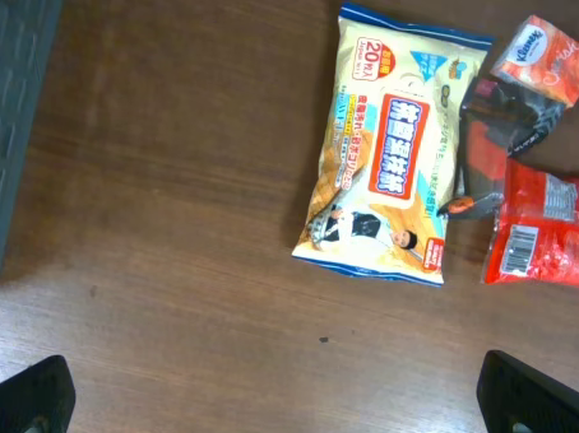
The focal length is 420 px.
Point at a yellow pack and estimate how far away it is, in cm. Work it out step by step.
Location: (373, 236)
Opposite edges: (364, 275), (416, 24)
Apparent span = √((416 - 364)² + (275 - 24)²) = 256 px
Physical span ≈ 22.4 cm
Distance from the camera = focal length × physical span / apparent span = 420 × 22.4 / 256 = 36.8 cm
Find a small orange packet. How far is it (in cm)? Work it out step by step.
Location: (546, 63)
Opposite edges: (531, 88), (566, 35)
Apparent span = √((566 - 531)² + (88 - 35)²) = 64 px
Physical span ≈ 5.7 cm
Distance from the camera = focal length × physical span / apparent span = 420 × 5.7 / 64 = 37.4 cm
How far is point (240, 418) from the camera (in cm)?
38.2
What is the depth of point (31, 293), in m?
0.375
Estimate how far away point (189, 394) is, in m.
0.381
